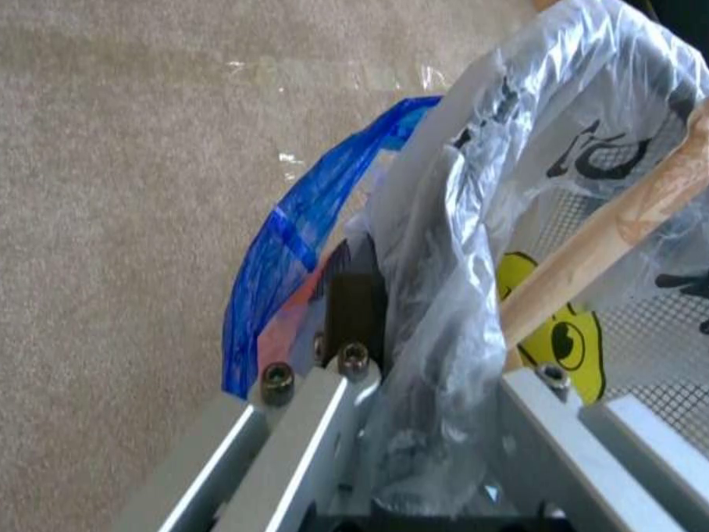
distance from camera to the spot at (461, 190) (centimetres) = 13
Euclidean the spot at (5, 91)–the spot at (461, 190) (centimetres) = 46
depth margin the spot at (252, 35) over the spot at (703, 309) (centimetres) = 35
